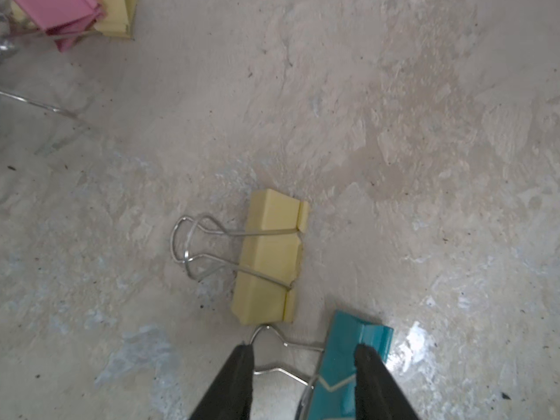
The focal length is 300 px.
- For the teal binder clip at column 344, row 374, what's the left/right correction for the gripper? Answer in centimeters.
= right by 1.6
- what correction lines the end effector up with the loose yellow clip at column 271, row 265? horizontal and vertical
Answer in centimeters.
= left by 1.5, then up by 0.6
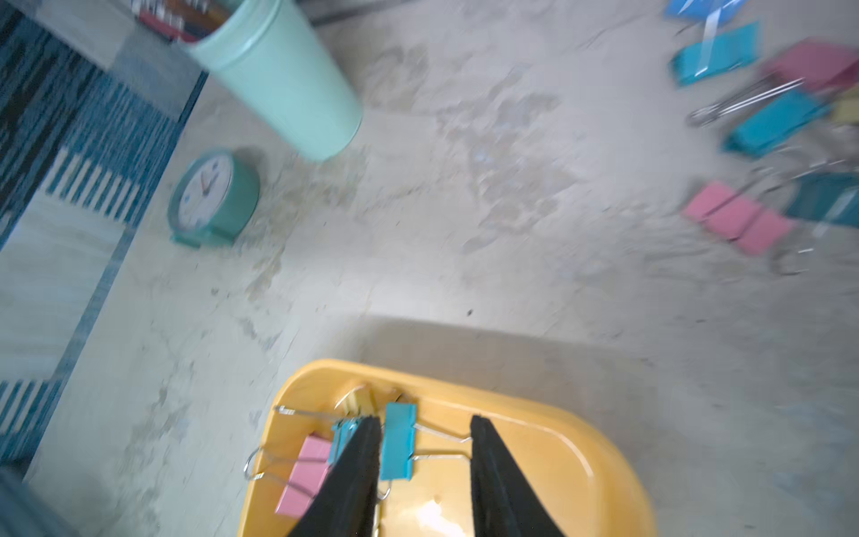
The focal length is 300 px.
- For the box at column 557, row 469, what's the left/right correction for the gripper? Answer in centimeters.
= right by 9.2
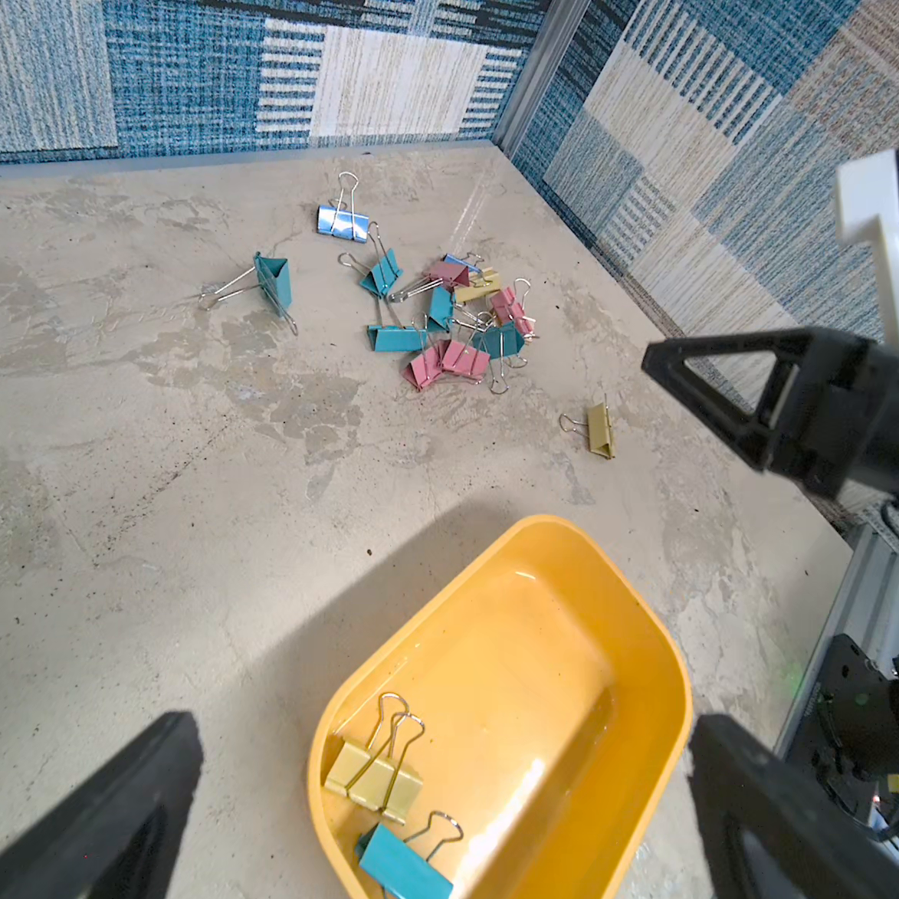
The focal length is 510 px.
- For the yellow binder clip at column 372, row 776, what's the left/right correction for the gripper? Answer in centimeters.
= left by 4.4
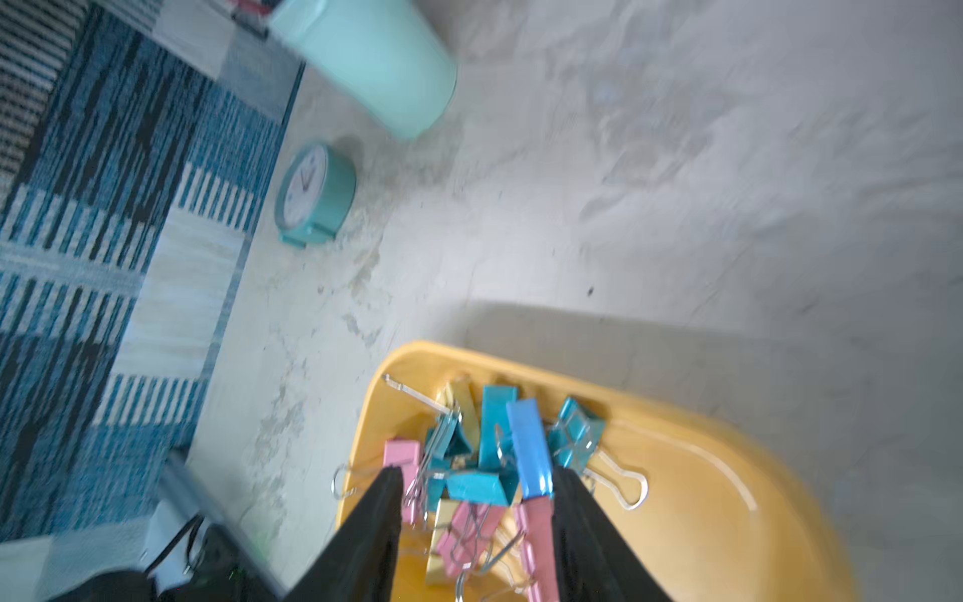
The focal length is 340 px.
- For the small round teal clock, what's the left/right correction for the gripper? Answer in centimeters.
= left by 20.5
